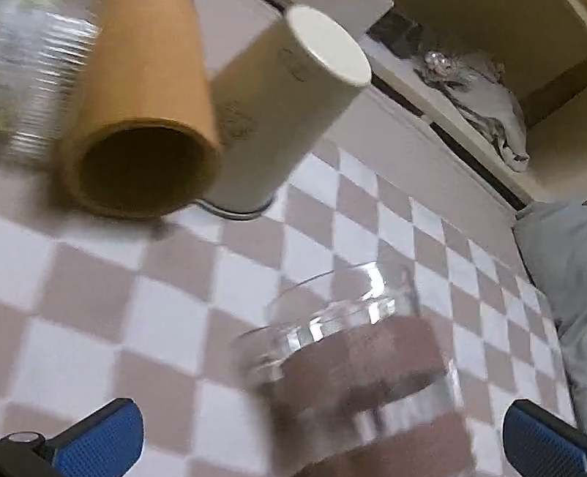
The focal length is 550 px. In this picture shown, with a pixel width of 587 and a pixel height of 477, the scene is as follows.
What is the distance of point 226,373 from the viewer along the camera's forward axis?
25.1cm

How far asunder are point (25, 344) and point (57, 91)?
0.10 meters

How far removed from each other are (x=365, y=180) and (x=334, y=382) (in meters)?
0.22

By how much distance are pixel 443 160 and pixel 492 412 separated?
0.43 meters

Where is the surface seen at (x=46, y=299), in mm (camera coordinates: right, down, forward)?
(-103, 24, 211)

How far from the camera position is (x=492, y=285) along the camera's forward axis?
1.560 ft

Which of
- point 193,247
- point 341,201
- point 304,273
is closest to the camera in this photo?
point 193,247

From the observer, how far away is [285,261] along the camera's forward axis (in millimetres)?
319

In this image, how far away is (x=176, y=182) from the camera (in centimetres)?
26.3

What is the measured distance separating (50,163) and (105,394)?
0.375ft

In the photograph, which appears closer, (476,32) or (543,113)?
(476,32)

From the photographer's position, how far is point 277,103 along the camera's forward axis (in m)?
0.26

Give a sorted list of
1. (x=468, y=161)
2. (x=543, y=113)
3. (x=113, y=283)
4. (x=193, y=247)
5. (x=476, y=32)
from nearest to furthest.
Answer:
(x=113, y=283) < (x=193, y=247) < (x=468, y=161) < (x=476, y=32) < (x=543, y=113)

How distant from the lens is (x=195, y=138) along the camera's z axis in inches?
9.00

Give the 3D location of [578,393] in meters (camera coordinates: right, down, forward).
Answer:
(0.361, 0.193, 0.607)

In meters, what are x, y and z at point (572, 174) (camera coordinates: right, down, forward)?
(0.505, -0.124, 0.901)

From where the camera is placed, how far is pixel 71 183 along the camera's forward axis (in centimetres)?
22.6

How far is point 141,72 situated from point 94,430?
158 millimetres

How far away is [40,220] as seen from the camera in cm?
22.7

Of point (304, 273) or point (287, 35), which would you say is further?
point (304, 273)

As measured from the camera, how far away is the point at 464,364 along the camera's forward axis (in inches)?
15.22

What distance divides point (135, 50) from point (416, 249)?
0.27m

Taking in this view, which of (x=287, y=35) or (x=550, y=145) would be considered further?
(x=550, y=145)
